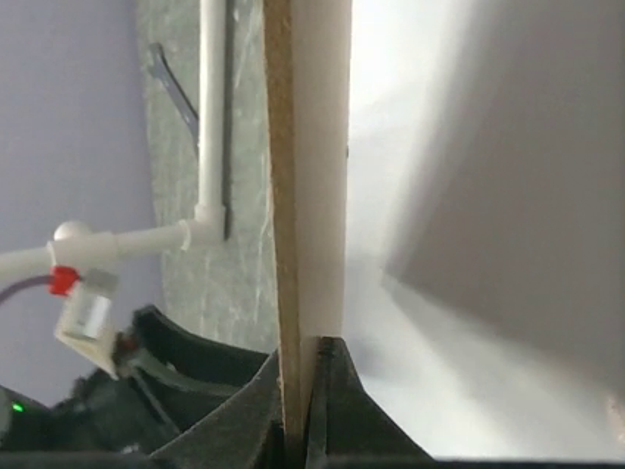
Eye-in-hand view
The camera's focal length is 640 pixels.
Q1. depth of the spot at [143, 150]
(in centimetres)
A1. 95.0 centimetres

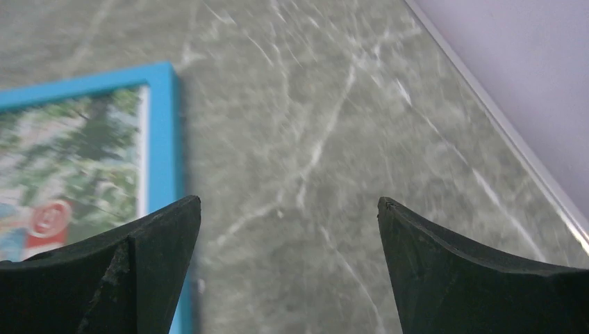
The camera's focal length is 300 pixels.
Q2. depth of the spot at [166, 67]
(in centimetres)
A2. 27.8 centimetres

